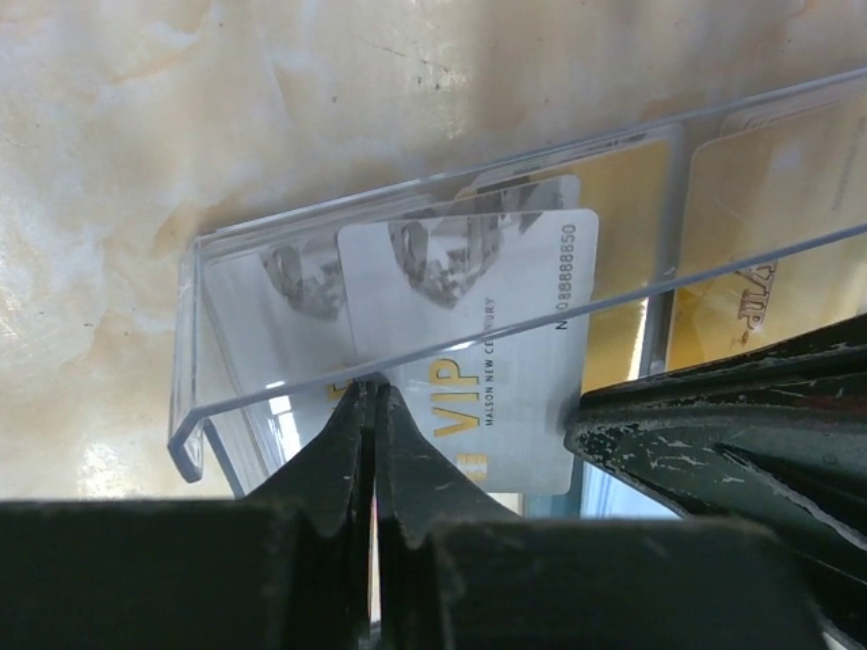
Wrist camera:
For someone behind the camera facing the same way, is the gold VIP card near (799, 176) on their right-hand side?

Yes

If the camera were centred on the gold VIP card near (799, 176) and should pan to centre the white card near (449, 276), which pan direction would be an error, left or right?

Right

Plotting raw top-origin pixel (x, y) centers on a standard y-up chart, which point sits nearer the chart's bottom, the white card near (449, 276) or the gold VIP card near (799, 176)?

The gold VIP card

